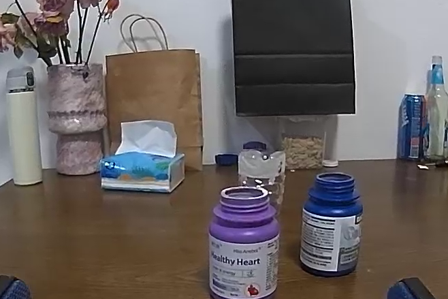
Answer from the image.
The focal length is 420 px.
- Relative to where the purple bottle seen at (243,247) is in the frame, is the black bag seen at (293,41) up or down?
= up
- Which way, closer to the camera or farther from it, must the blue bottle seen at (330,225) be carried to arrive at the black bag seen at (293,41)?
= farther
- The purple bottle seen at (243,247) stays where it is. Does the white flask need to be moved left or right to reach it?
= right
